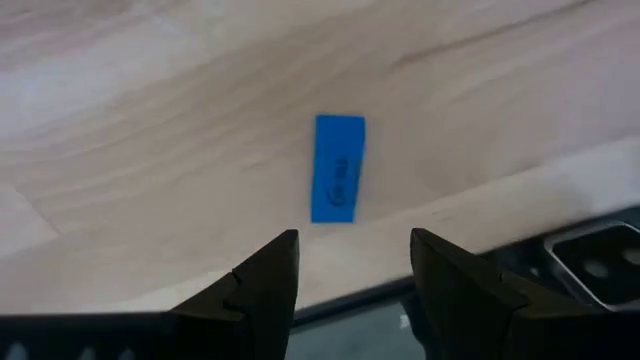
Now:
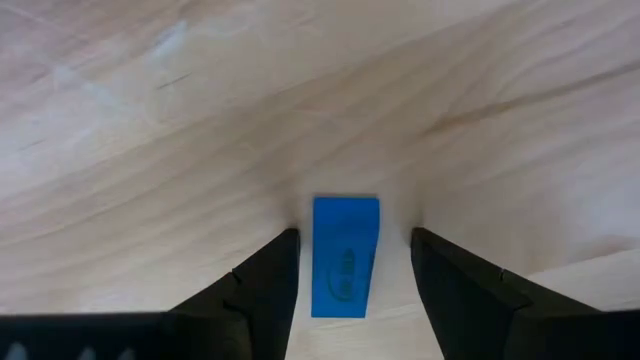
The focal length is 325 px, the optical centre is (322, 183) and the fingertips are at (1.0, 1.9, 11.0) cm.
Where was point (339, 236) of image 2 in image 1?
[335, 148]
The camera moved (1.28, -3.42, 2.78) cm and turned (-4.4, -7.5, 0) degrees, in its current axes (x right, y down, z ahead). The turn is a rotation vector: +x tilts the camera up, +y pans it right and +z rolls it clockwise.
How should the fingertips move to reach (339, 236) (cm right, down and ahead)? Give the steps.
In image 1: (335, 148)
Lens distortion: small
Without the rotation = (335, 148) rotated by (4.4, 7.5, 0) degrees = (379, 122)
Shift in y = 122 - 236 = -114 px
Pixels from centre = 122 - 183 = -61 px
Depth = (focal length * move down - pixels from centre * move ahead) / shift = (325 * (-3.42) - (-61) * 2.78) / (-114) = (-1111.5 - (-169.58)) / (-114) = -941.92 / (-114) = 8.3 cm
Right of the camera = (x - centre x) * depth / focal length = (339 - 322) * 8.3 / 325 = 0.4 cm
Down from the camera = (y - centre y) * depth / focal length = (236 - 183) * 8.3 / 325 = 1.4 cm
Offset = (right, down, depth) - fingertips = (0.4, 1.4, 8.3) - (1.0, 1.9, 11.0) = (-0.6, -0.5, -2.7) cm
If I closed now, would that point be between the fingertips? maybe
